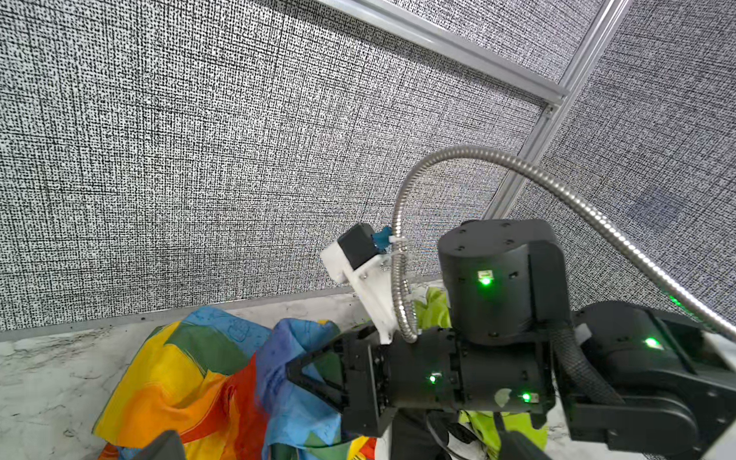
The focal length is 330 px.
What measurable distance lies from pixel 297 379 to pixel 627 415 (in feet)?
0.76

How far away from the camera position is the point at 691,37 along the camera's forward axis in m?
0.67

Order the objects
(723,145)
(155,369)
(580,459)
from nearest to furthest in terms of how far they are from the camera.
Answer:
(155,369) → (580,459) → (723,145)

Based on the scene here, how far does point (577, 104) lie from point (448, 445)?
71.7 centimetres

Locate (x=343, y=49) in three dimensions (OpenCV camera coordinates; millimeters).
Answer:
(-39, -247, 510)

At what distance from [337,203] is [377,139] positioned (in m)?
0.13

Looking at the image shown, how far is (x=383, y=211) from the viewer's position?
729mm

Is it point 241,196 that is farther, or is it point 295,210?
point 295,210

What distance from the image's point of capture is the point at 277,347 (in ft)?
1.13

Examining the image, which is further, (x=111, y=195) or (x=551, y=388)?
(x=111, y=195)

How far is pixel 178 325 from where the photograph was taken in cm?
39.2

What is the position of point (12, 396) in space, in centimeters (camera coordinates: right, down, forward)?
(-41.5, 18.1, 33.7)

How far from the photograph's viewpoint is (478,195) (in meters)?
0.87

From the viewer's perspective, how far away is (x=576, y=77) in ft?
2.59

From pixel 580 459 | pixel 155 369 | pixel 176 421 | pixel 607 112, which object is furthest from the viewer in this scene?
pixel 607 112

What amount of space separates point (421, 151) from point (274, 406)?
53.2 cm

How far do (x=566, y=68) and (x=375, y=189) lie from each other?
49.2 cm

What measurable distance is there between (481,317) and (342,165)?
45.4 cm

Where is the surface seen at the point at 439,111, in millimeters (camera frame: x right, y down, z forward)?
(133, -209, 671)

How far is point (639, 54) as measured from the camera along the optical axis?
28.32 inches

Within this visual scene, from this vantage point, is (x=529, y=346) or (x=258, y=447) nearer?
(x=529, y=346)

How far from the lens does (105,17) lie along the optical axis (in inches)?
13.85

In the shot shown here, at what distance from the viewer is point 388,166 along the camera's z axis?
2.206ft
